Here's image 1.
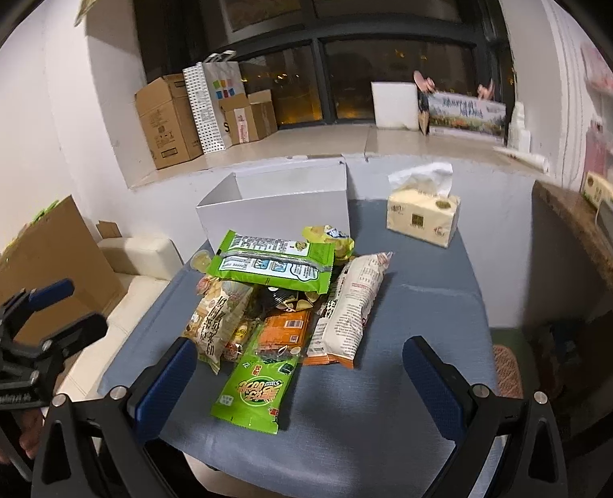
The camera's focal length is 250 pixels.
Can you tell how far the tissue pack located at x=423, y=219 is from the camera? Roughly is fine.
about 419 mm
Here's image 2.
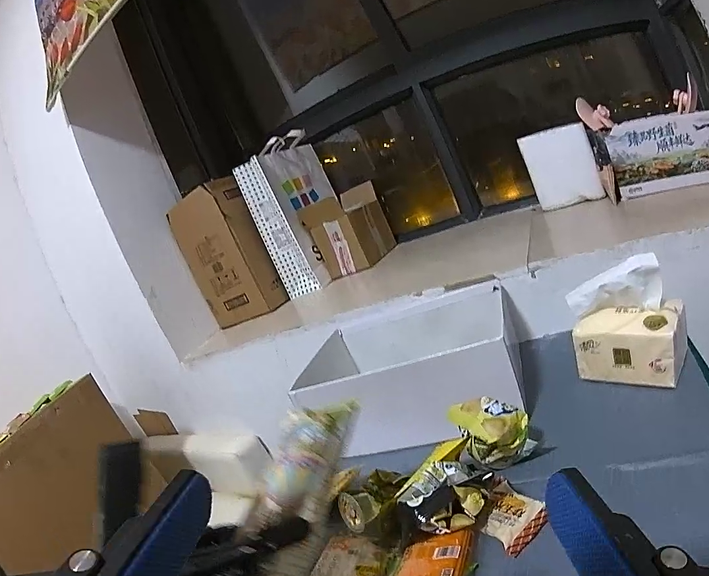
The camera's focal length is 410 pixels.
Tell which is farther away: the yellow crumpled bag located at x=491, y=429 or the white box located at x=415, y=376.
the white box
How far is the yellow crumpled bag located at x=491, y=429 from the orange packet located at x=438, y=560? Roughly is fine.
about 135 mm
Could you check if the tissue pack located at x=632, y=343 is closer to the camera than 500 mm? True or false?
true
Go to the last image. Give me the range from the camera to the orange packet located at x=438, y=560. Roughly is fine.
about 269 mm
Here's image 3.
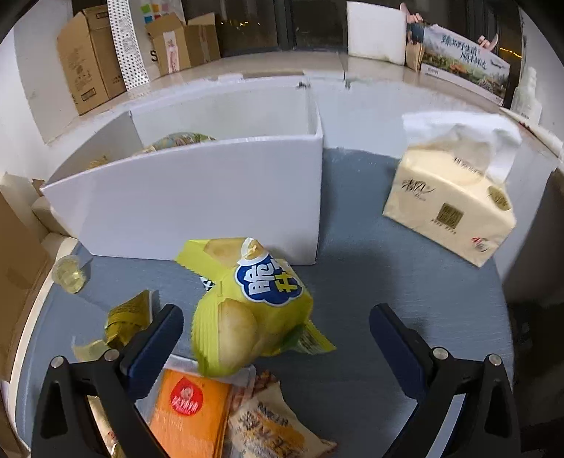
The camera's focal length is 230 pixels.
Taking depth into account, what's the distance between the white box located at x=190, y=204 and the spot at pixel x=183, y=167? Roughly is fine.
about 31 mm
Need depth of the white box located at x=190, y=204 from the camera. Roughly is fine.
about 147 mm
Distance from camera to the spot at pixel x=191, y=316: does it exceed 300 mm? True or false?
false
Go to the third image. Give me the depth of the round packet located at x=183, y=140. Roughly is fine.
about 269 mm
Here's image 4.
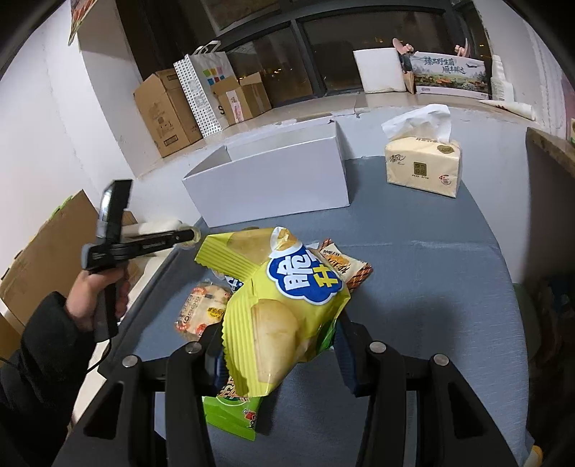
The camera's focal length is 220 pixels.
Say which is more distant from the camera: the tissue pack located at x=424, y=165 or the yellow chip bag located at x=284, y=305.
the tissue pack
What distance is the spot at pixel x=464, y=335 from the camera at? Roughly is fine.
about 144 mm
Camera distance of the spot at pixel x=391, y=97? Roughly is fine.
about 474 mm
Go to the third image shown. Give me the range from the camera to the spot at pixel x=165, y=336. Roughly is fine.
about 82 mm
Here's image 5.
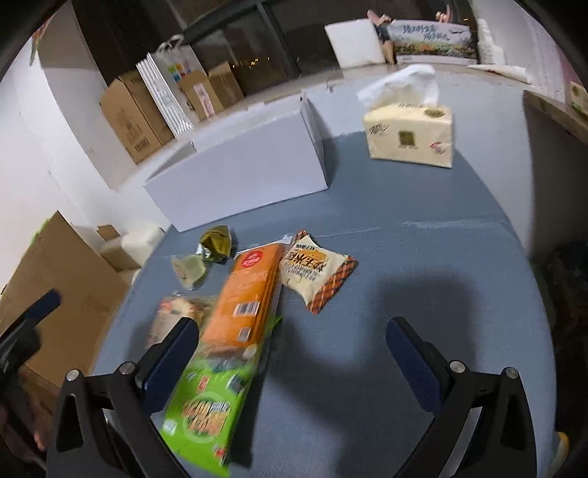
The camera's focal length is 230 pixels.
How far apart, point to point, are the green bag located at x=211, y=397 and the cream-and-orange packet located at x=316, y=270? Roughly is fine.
about 139 mm
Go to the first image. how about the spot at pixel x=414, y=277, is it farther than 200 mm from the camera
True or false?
true
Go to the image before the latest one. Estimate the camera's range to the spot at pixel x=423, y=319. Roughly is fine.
about 176 mm
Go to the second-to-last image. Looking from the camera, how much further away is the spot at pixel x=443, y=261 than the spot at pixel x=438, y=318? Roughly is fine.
about 43 mm
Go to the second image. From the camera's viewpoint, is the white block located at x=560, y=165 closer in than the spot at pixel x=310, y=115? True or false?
true
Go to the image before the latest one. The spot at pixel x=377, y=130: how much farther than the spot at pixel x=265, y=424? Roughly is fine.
about 264 mm
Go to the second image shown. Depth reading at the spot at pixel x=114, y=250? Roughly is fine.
about 987 mm
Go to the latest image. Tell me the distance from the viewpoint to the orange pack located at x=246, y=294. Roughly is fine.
about 195 mm
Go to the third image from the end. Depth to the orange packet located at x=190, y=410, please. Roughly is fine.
about 103 mm
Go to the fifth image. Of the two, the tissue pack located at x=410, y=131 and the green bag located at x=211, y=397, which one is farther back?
the tissue pack
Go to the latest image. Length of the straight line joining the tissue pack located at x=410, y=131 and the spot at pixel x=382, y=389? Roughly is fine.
about 304 mm
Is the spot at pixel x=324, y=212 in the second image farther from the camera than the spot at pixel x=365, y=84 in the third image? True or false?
true
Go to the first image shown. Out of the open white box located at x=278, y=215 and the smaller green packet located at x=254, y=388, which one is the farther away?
the open white box
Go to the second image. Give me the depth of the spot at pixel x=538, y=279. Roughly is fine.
about 568 mm
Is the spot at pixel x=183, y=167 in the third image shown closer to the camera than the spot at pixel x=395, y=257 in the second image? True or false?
true
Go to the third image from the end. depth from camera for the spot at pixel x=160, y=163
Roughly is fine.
about 120 mm
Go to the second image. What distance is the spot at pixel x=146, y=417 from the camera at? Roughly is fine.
about 1287 mm
